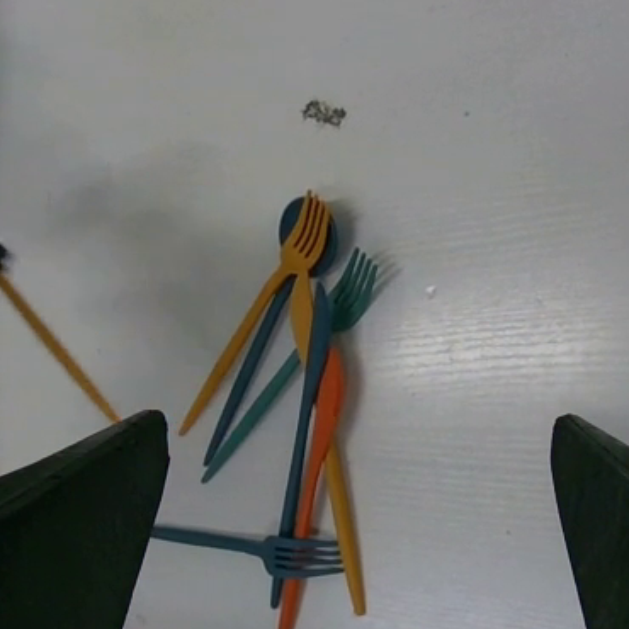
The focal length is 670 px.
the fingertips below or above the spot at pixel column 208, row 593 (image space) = above
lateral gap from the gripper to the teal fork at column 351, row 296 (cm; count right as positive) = -1.2
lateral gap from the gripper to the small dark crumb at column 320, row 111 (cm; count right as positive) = -3.1
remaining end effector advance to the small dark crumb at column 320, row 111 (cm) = 26.1
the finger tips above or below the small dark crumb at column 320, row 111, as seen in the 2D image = below
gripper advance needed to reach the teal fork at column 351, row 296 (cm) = 17.0
